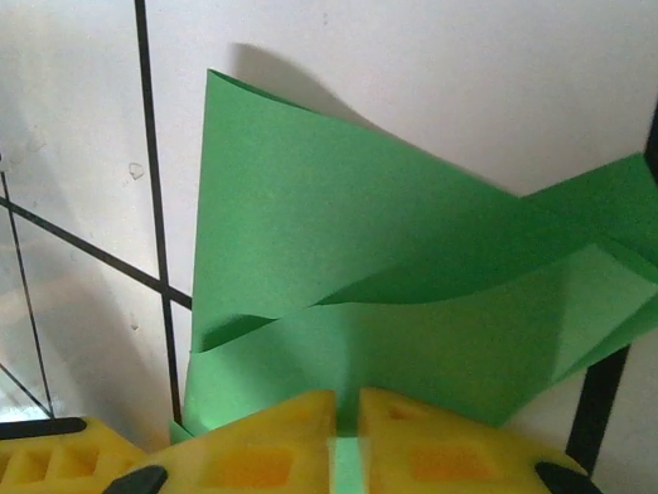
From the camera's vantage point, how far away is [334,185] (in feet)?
0.268

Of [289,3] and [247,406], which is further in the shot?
[247,406]

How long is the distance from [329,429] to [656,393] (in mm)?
45

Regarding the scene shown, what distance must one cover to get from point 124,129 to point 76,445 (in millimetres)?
94

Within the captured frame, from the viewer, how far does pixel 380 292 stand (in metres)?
0.082

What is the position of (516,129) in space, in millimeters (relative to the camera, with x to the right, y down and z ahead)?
(24, -15, 63)

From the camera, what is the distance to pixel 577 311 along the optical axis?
2.49 inches

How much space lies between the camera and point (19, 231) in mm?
188

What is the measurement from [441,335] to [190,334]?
7.0 cm

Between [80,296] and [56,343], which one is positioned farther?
[56,343]

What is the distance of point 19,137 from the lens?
16.4 cm

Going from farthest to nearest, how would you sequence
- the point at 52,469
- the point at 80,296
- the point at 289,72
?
the point at 80,296 → the point at 52,469 → the point at 289,72

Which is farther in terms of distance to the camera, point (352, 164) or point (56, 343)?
point (56, 343)

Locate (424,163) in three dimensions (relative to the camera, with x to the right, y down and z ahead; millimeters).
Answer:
(14, -12, 72)

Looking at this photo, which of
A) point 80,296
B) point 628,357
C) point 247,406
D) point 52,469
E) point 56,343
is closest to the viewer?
point 628,357

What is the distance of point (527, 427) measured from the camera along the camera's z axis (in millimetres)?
74

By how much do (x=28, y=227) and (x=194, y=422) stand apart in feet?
0.337

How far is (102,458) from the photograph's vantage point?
0.146 meters

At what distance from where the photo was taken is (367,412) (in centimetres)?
8.0

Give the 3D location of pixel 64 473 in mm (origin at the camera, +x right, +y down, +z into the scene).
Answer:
(-74, 63, 141)

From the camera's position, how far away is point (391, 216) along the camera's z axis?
3.03 inches

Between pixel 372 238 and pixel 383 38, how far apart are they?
0.030 meters
